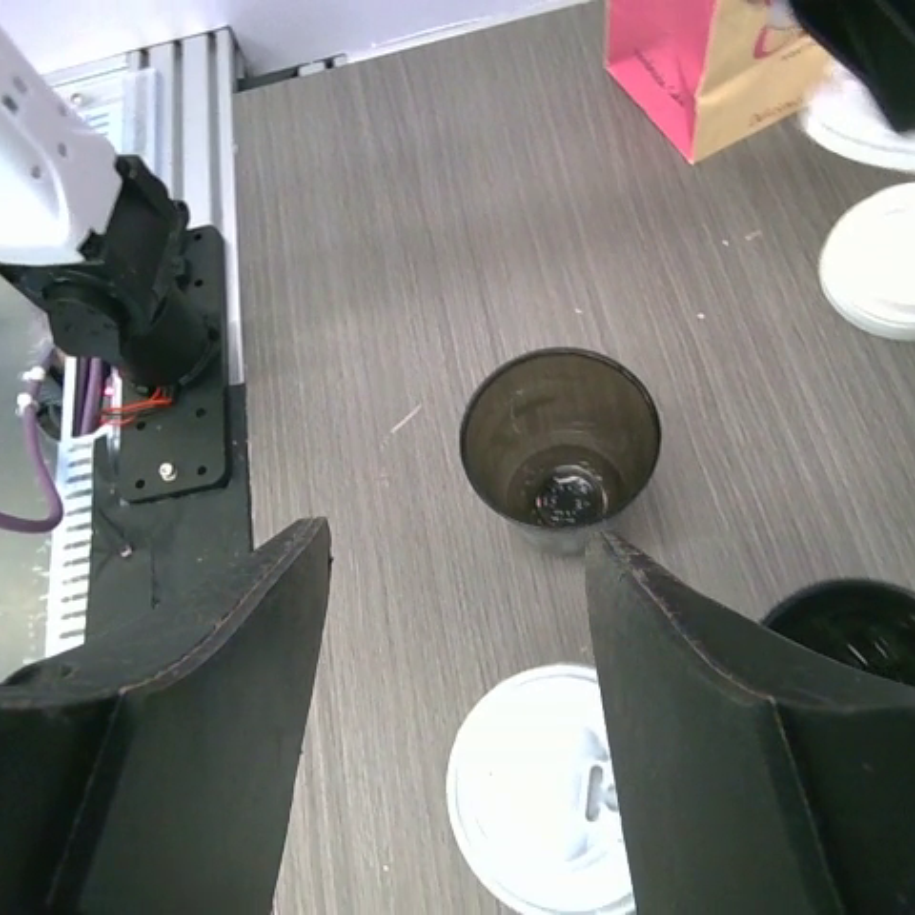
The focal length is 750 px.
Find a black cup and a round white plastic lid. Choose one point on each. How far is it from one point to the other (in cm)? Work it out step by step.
Black cup: pixel (561, 429), depth ≈ 39.7 cm
Round white plastic lid: pixel (912, 258), depth ≈ 40.8 cm
Difference across the image ≈ 21.7 cm
Depth difference = 40.8 − 39.7 = 1.1 cm
Straight-line distance = √(difference across the image² + depth difference²) = √(21.7² + 1.1²) = 21.7 cm
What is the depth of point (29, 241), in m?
0.339
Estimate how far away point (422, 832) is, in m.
0.363
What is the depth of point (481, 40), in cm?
56.6
